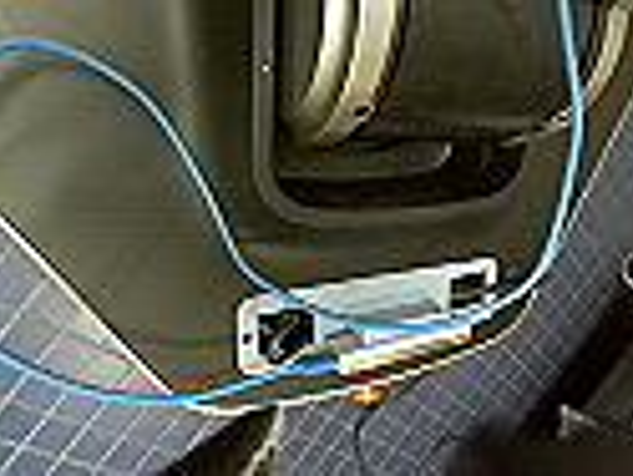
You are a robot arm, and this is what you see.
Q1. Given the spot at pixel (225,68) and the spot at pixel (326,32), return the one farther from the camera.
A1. The spot at pixel (225,68).

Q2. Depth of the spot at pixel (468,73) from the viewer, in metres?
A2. Approx. 0.208 m.

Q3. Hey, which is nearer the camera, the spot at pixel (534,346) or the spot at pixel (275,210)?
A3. The spot at pixel (275,210).

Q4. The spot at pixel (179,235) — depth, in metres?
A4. Approx. 0.251 m.

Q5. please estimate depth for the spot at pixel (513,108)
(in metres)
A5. Approx. 0.239 m.

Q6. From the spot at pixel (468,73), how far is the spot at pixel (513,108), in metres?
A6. Approx. 0.047 m.

